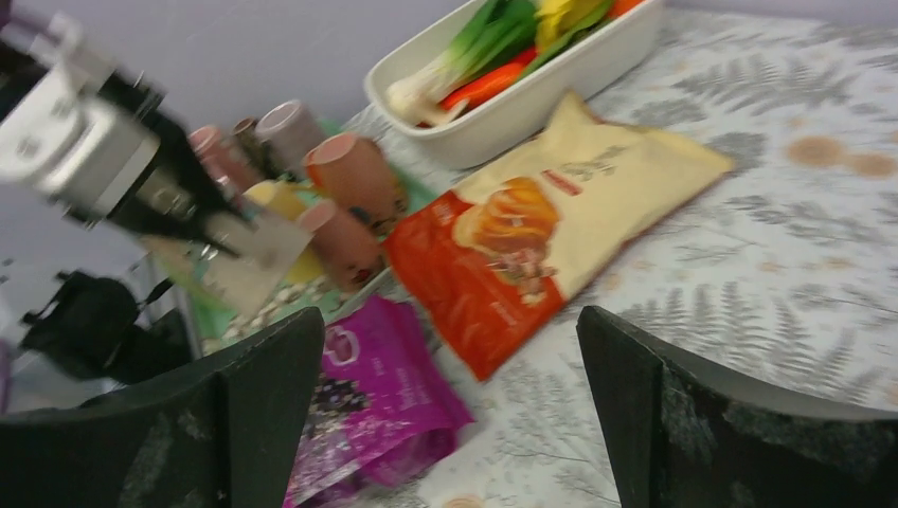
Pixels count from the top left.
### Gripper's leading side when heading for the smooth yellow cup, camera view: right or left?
left

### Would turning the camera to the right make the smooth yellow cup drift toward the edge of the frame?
yes

